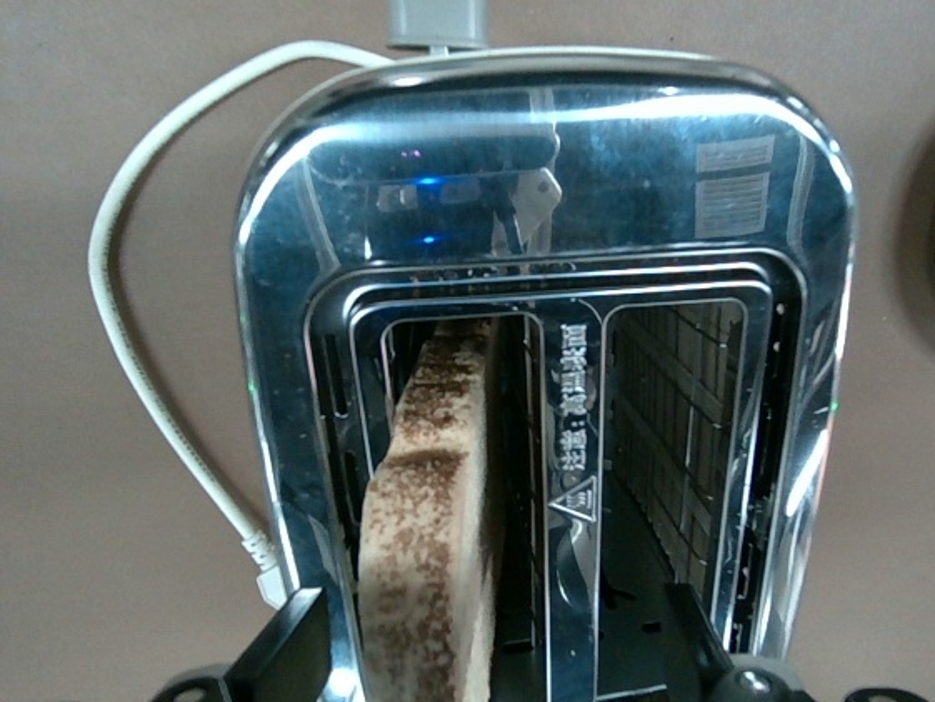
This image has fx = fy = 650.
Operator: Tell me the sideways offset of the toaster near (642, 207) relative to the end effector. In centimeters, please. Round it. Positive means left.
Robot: -3
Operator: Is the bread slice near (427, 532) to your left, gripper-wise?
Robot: Yes
